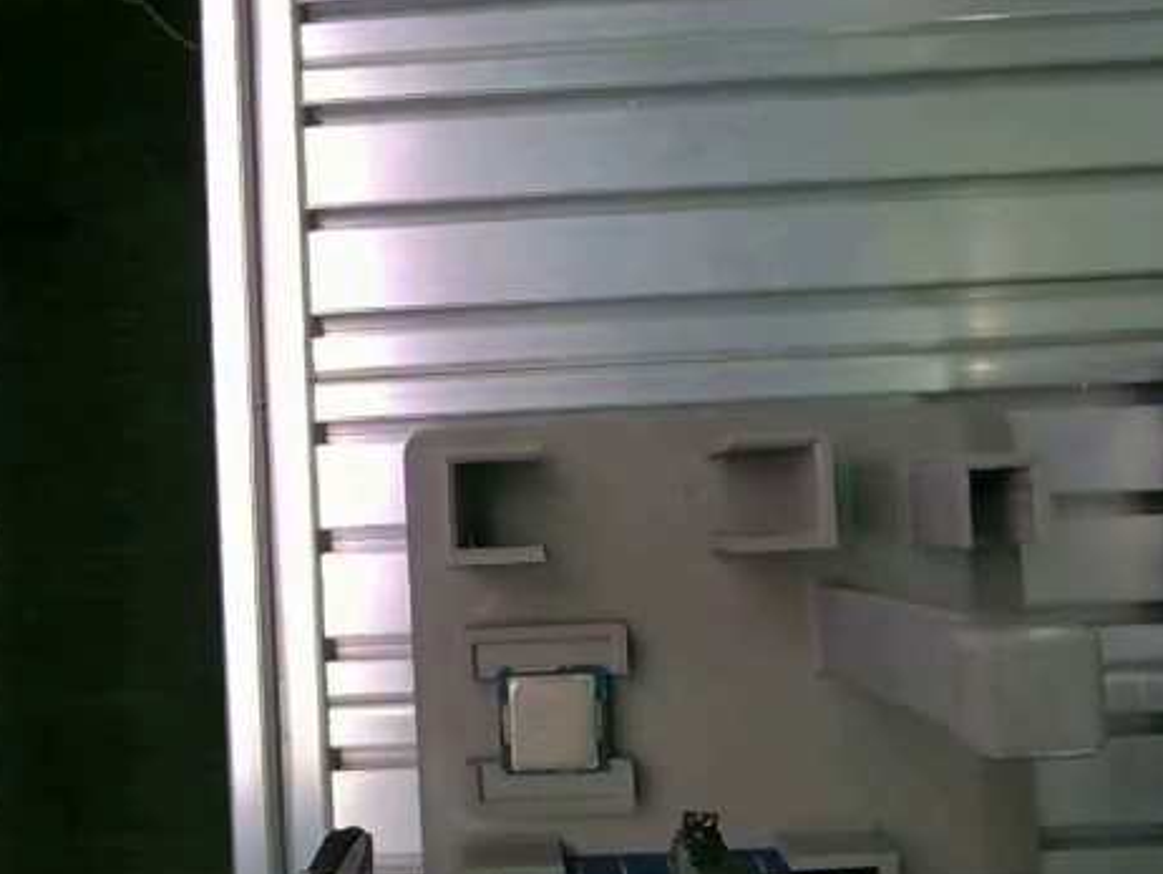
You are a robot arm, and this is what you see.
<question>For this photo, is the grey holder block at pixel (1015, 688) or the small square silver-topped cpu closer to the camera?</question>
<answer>The grey holder block.</answer>
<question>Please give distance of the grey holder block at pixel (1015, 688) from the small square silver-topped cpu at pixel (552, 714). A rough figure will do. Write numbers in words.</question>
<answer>Six inches.</answer>
